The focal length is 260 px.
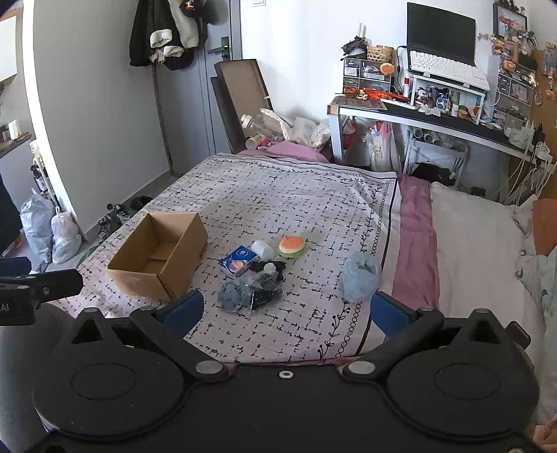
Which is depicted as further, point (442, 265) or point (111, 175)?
point (111, 175)

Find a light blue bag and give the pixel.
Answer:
(360, 279)

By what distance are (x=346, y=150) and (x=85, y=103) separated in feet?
5.037

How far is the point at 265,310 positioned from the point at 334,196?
0.422m

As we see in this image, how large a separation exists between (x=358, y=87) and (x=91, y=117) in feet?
5.047

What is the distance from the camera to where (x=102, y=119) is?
4.079ft

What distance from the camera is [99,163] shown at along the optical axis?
4.371 ft

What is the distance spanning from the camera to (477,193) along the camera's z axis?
97.4 centimetres

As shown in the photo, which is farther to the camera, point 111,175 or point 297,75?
point 111,175

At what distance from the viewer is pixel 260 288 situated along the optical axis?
45.6 cm

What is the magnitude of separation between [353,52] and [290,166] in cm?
65.8

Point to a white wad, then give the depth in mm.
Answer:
[263,249], 544 mm

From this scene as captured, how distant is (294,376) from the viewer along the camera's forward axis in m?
0.054

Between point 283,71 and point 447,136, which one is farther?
point 283,71

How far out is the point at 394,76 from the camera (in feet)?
3.175

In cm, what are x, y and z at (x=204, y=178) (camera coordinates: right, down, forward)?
(-30.1, -19.1, 91.3)

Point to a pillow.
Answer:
(544, 223)

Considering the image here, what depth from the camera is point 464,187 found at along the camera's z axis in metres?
1.097

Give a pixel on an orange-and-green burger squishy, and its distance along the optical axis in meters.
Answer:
(292, 246), 0.554 meters

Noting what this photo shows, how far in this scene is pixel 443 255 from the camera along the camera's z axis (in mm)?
560

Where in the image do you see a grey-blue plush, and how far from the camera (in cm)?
[232,296], 46.4 cm

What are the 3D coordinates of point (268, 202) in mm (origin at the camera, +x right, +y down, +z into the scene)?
(-50, -79, 752)

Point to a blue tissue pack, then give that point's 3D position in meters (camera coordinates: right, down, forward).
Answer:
(238, 261), at (-0.099, 0.065, 0.539)
